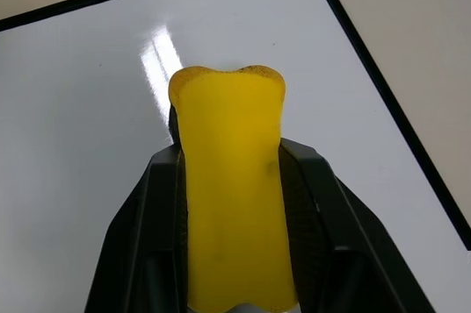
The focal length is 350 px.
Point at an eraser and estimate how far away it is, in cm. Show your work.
Location: (232, 203)
Edge pixels: (226, 71), (239, 305)
Size in pixels = sqrt((239 - 226)^2 + (305 - 71)^2) = 234 px
Actual size ≈ 6.1 cm
Distance = focal length * actual size / size in pixels = 350 * 6.1 / 234 = 9.1 cm
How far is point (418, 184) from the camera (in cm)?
11.8
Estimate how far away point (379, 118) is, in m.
0.125
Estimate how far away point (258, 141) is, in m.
0.094
